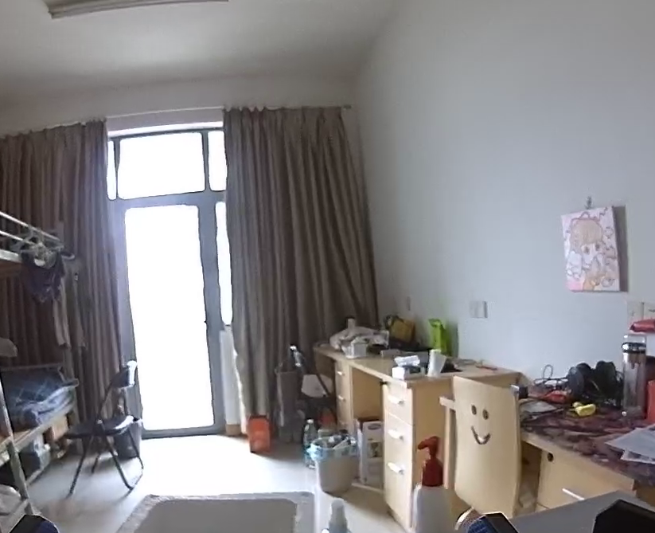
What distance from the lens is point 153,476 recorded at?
279.5 cm

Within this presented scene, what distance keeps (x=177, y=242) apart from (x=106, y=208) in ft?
2.185

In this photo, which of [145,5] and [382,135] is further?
[382,135]

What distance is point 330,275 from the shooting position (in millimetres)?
4050

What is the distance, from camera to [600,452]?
929 mm

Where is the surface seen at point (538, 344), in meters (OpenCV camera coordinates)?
(0.920, 0.295, 1.973)

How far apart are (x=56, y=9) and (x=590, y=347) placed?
11.106 feet

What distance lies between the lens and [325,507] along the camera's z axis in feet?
7.743

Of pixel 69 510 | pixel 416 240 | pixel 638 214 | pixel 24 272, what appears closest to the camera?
pixel 638 214

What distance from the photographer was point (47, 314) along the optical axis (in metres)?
3.423

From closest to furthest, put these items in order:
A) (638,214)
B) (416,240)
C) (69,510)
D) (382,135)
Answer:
(638,214), (69,510), (416,240), (382,135)

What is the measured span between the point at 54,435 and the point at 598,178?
3.430 m

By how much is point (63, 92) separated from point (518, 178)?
362.4 cm

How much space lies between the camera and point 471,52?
233.4 cm

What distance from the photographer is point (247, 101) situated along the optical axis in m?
4.050

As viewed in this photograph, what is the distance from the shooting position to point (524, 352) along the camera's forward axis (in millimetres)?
2081

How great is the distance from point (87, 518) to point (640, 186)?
289.7 centimetres

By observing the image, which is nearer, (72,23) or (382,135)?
(72,23)

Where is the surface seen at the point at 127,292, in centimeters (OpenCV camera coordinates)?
(-159.0, 17.2, 370.4)

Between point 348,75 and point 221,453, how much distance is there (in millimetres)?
3349

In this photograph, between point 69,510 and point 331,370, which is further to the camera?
point 331,370

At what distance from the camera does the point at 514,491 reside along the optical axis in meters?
1.162

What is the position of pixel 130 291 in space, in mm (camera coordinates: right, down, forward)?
(-1600, 163, 3781)
